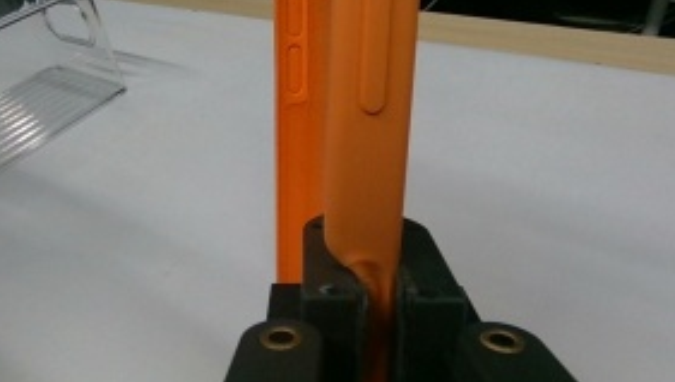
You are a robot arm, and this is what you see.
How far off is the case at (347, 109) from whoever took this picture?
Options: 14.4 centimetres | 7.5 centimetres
7.5 centimetres
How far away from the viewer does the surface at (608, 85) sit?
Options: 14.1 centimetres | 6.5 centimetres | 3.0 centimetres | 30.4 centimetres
30.4 centimetres
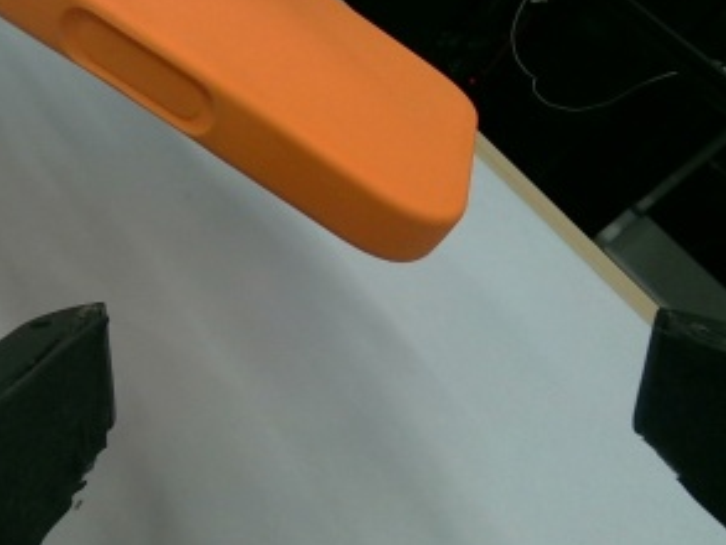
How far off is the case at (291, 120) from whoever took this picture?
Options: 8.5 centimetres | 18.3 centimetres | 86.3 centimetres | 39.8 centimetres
8.5 centimetres
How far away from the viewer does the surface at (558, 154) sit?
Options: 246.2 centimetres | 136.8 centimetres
136.8 centimetres
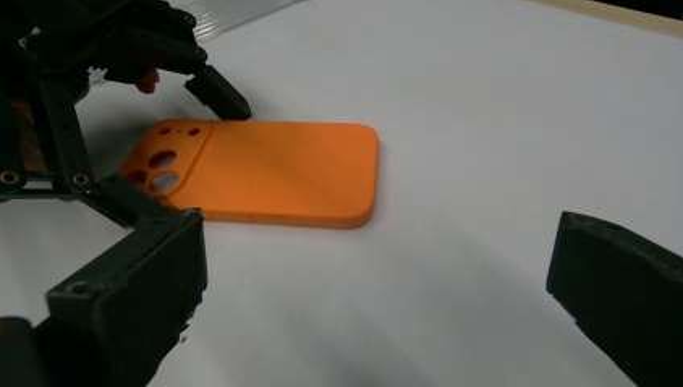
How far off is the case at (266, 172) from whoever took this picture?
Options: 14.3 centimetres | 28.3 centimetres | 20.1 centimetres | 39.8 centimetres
20.1 centimetres
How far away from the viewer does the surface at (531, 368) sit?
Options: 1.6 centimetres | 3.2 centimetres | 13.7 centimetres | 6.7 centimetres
13.7 centimetres
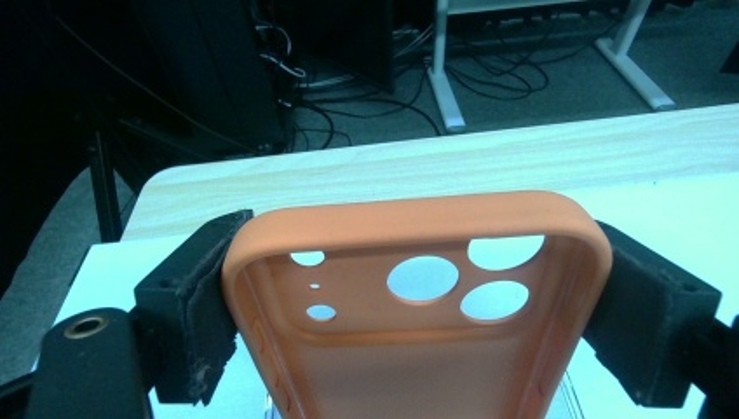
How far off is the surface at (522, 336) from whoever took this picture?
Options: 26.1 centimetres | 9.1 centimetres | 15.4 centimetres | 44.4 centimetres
9.1 centimetres
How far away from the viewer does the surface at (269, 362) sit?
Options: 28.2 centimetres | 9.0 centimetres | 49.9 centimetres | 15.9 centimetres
9.0 centimetres
